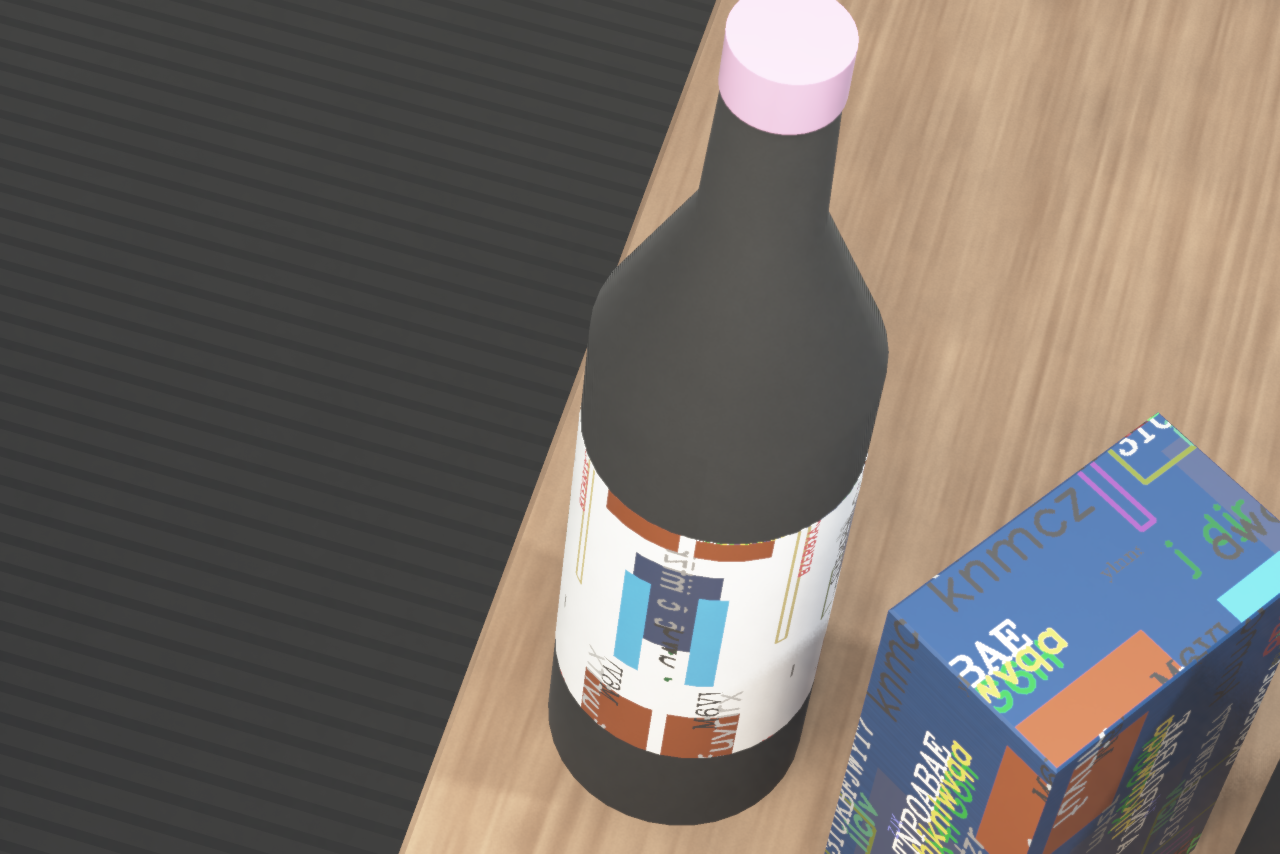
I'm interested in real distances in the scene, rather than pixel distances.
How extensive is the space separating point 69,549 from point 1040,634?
1125mm

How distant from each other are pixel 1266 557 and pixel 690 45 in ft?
4.317

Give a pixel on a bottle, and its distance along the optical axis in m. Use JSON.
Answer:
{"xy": [720, 449], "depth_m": 0.813}

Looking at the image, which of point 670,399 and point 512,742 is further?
point 512,742

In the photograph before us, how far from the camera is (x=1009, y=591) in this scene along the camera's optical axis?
83.4cm

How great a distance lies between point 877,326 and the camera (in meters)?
0.831

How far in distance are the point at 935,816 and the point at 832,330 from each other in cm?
14.3

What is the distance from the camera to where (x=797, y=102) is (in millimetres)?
740

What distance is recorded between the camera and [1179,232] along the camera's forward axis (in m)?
1.111

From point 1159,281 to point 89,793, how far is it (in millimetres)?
864

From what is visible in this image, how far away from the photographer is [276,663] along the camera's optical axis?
6.028 ft

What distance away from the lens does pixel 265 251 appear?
2.003 m

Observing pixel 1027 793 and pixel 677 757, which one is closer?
pixel 1027 793

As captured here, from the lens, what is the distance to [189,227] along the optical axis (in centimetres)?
200.9

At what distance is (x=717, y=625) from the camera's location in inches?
34.50

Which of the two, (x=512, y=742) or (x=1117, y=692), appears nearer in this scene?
(x=1117, y=692)

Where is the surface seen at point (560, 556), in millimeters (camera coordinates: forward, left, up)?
(1017, 24, -40)

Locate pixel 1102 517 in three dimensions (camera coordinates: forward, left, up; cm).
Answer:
(84.9, -11.8, -2.3)
